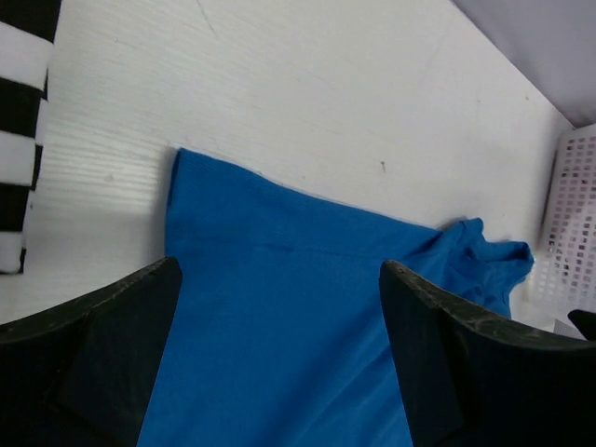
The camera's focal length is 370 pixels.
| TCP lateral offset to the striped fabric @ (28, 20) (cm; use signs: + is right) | -9.2 |
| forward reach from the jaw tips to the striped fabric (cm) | 6.2 |
